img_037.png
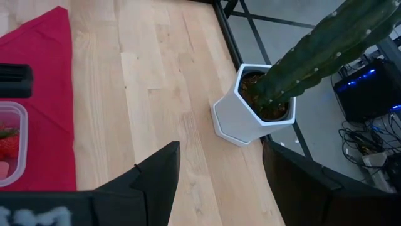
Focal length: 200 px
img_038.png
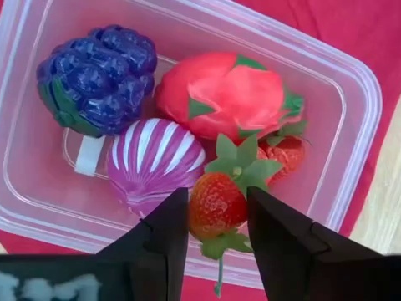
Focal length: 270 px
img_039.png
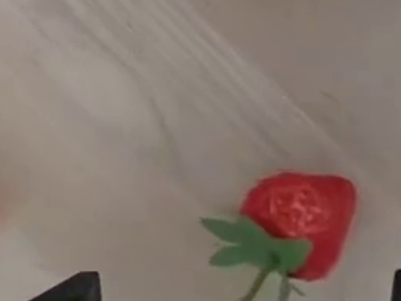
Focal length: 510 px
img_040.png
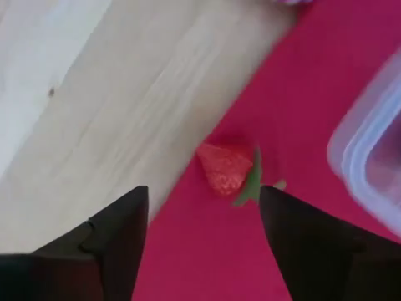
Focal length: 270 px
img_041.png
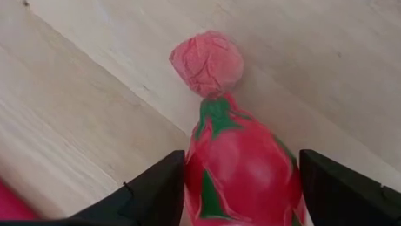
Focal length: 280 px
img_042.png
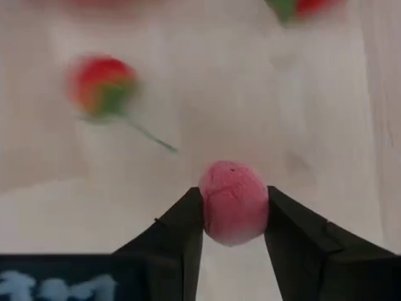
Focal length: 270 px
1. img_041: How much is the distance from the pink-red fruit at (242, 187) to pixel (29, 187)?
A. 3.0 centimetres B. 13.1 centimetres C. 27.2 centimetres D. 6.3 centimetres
B
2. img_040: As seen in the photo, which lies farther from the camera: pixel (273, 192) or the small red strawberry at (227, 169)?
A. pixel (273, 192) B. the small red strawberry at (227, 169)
B
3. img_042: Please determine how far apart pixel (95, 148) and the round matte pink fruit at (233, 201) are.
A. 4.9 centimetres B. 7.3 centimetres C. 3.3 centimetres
B
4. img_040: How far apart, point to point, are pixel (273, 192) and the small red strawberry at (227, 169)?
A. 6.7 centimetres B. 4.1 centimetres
A
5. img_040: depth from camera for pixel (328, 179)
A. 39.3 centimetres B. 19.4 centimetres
B
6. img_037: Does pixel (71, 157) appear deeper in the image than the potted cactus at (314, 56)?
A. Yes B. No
A
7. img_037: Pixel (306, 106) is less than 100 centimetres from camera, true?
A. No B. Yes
A
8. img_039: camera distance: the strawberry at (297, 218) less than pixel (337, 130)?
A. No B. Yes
B
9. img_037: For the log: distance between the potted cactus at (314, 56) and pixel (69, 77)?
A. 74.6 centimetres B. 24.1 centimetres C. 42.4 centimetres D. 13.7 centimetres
C
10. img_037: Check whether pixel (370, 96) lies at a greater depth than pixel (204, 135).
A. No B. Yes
B
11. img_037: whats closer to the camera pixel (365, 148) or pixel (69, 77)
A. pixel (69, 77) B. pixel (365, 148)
A
